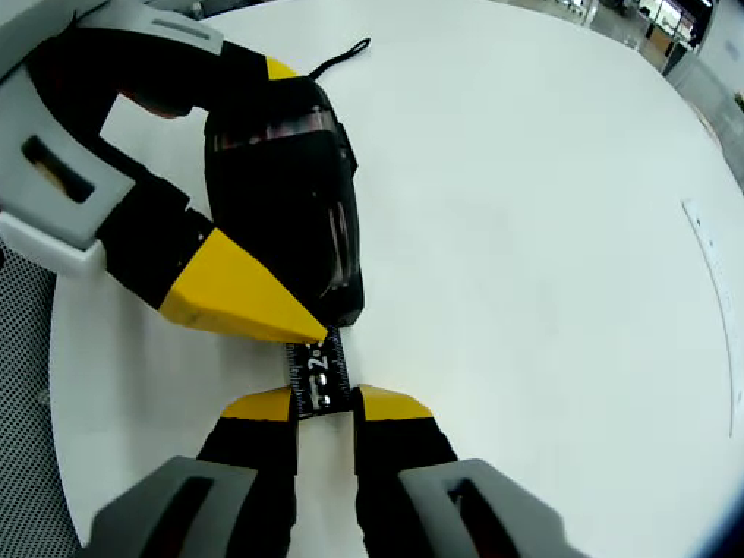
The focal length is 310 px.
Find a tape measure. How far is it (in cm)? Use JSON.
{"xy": [284, 195], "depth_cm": 8.2}
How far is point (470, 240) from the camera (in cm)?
15.3
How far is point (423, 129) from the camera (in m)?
0.193
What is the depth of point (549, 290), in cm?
13.7
